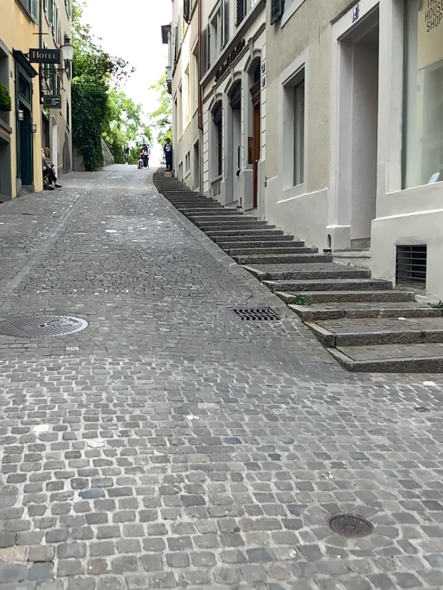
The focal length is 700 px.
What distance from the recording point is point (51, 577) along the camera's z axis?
2.37 metres

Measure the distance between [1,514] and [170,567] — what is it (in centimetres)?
75

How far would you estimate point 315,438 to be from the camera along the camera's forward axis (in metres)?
3.74

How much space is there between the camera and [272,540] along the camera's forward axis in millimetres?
2698

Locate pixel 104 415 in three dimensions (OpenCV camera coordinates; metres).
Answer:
(-0.64, 0.66, 3.82)

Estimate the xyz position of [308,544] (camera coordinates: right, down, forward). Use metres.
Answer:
(0.33, 0.95, 2.69)

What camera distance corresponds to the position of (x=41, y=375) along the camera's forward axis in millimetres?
4347

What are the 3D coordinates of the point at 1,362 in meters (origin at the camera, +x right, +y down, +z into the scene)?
(-1.42, 0.44, 4.52)

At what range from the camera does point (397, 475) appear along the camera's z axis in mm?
3375

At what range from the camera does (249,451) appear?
3492mm

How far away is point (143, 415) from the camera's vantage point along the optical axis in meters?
3.87

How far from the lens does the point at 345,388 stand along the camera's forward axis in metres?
4.64

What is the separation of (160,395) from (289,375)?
1019 millimetres

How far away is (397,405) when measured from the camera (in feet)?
14.4
